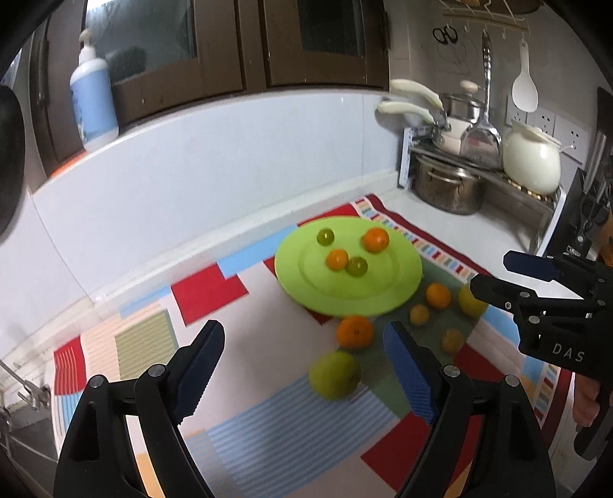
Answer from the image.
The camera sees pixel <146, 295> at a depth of 31.4 cm.
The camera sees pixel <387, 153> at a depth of 50.9 cm.
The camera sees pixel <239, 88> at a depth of 30.9 cm.
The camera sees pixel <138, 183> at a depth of 24.7 cm.
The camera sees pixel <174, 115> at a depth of 24.3 cm.
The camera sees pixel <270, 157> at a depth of 35.0 cm.
